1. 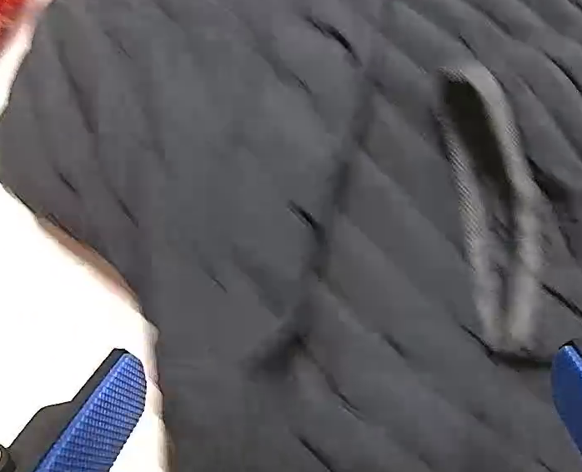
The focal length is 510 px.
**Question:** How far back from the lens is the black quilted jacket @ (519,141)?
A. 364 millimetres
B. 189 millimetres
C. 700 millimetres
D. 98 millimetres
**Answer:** B.

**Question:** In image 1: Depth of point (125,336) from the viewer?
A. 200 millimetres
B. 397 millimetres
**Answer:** A.

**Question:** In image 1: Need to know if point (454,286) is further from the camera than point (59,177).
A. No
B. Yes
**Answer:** A.

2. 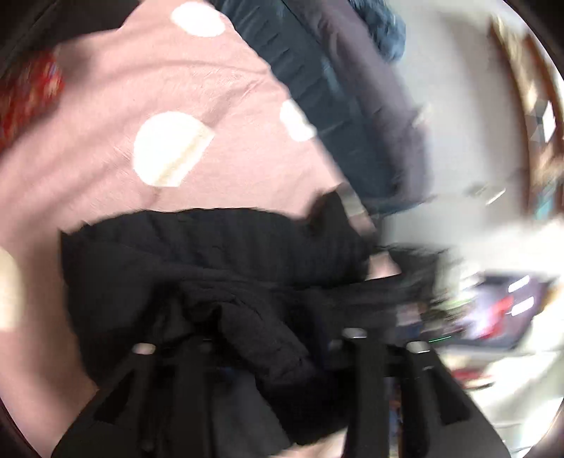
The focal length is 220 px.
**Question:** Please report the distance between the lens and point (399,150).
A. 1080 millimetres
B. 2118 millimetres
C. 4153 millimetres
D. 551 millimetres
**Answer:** D.

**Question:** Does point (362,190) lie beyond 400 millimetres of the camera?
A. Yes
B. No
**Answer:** A.

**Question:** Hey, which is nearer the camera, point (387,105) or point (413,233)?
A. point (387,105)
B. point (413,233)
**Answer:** A.

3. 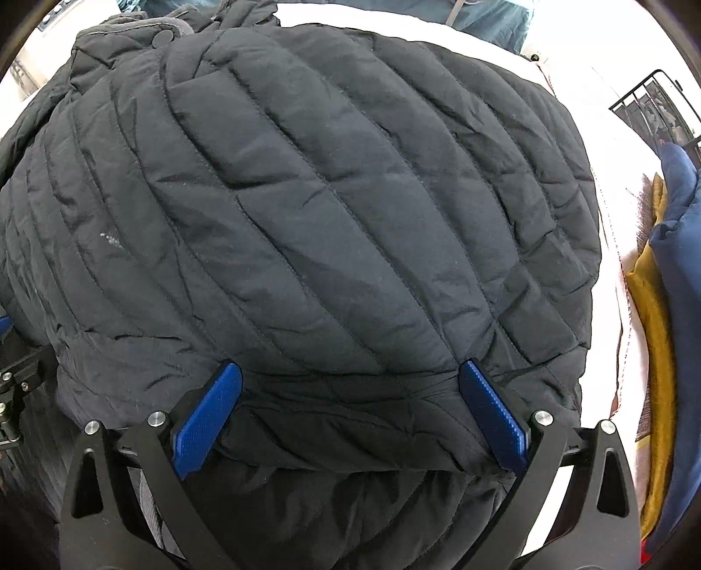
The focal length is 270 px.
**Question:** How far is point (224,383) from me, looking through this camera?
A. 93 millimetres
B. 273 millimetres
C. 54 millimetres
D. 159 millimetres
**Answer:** A.

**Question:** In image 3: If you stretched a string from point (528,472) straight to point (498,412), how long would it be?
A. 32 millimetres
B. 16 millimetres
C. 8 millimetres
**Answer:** A.

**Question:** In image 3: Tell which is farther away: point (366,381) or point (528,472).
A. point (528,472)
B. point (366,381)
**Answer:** B.

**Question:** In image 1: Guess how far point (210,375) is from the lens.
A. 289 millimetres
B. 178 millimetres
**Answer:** B.

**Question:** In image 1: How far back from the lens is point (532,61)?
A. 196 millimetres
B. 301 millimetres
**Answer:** A.

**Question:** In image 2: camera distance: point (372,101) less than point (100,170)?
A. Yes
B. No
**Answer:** B.

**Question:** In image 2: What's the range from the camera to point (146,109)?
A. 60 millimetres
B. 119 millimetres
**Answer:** B.

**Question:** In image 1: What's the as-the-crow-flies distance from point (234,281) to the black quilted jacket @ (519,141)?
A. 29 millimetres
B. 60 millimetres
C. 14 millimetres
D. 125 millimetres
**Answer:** D.

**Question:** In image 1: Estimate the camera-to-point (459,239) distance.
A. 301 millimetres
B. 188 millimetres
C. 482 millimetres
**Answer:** B.

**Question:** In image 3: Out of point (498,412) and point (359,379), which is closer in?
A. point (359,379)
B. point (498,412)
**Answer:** B.

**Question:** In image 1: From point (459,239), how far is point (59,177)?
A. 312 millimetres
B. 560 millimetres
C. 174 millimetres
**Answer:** C.

